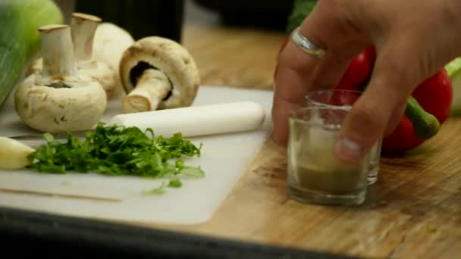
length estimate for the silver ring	2.3 cm.
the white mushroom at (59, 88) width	5.8 cm.
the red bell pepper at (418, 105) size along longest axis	12.2 cm.
